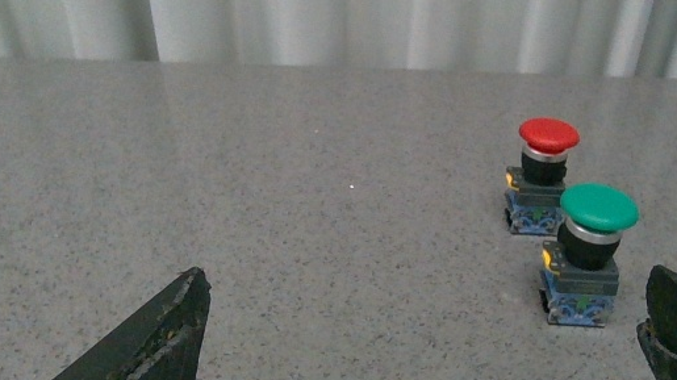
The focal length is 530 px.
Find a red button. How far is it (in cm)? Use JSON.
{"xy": [554, 137], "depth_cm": 33.6}
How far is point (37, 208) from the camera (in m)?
0.39
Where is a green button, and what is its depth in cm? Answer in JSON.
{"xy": [598, 207], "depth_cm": 26.0}
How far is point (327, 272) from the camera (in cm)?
33.0
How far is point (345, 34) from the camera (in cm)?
68.2
